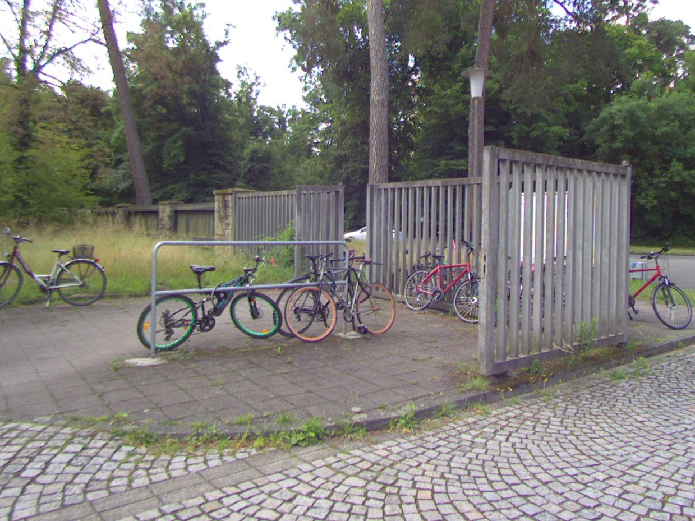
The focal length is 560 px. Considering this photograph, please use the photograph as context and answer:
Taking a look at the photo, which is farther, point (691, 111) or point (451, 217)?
point (691, 111)

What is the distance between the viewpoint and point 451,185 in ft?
29.9

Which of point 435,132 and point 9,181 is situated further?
point 435,132

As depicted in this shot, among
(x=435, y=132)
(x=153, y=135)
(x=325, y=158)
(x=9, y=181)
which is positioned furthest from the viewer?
(x=153, y=135)

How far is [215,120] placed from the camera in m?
50.5

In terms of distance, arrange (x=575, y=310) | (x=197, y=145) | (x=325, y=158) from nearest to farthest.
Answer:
(x=575, y=310)
(x=325, y=158)
(x=197, y=145)

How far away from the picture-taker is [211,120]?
163 feet

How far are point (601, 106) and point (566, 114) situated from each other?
313cm

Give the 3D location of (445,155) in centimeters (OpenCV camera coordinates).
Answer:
(688, -709, 3825)

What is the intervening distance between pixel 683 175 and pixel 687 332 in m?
34.5

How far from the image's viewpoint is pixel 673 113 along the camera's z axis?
37.8 metres

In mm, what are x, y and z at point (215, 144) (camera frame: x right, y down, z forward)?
(-11559, -9845, 48994)

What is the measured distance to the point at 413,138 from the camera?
164ft

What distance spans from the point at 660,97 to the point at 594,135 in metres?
5.50

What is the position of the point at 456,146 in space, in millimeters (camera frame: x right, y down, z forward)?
(7281, -7346, 36470)

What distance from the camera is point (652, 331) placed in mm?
7949

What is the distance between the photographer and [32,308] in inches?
336

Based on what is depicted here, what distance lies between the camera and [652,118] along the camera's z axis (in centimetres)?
3826

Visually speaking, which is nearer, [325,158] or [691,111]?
[691,111]

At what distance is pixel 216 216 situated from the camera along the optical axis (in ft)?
54.7

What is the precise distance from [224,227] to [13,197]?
1262cm

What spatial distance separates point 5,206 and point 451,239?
80.0 feet

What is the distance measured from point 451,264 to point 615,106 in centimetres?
3492
